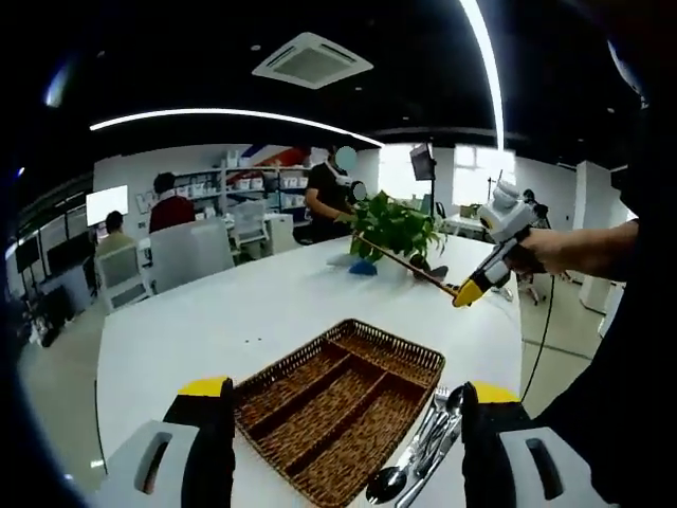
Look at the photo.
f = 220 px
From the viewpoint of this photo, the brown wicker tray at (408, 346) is 44.4 centimetres away.
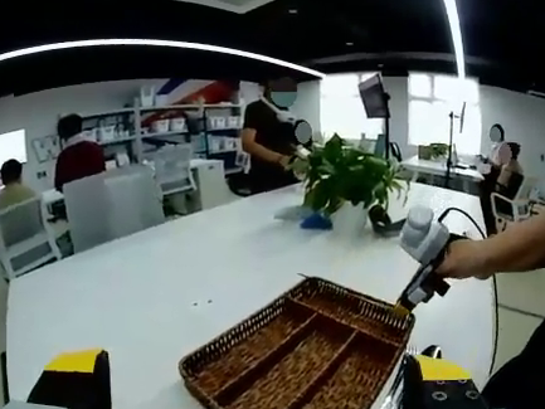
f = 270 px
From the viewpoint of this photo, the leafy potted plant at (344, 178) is 80.4 centimetres away.
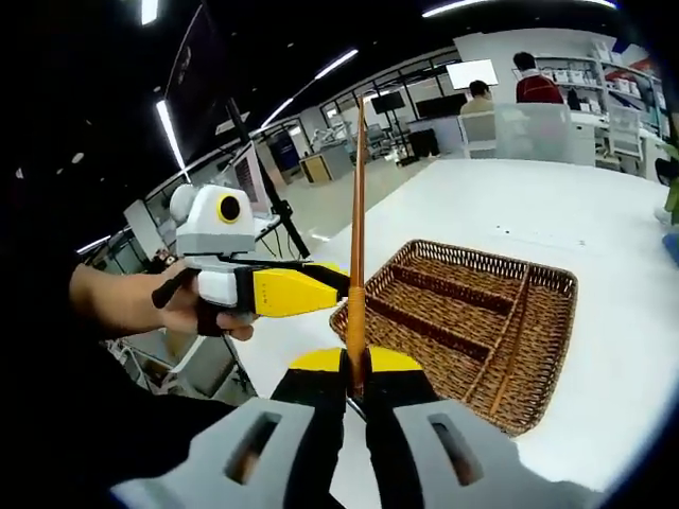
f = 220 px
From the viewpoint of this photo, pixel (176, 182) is 482.3 centimetres away.
